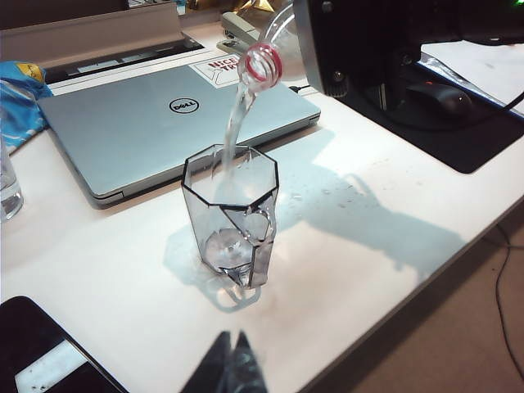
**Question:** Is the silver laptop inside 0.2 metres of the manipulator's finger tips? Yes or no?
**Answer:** No.

